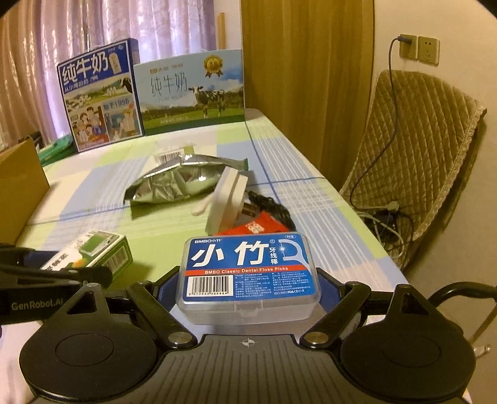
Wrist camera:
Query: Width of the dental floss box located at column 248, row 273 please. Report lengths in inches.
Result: Approximately 2.1 in
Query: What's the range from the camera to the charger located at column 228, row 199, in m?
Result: Approximately 0.228 m
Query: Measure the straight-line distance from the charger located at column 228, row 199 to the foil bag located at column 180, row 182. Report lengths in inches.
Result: Approximately 4.5 in
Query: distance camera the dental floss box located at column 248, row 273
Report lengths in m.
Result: Approximately 0.121 m
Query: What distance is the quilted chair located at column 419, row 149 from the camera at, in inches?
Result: Approximately 20.5 in
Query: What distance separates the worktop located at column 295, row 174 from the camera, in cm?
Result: Approximately 36.9 cm
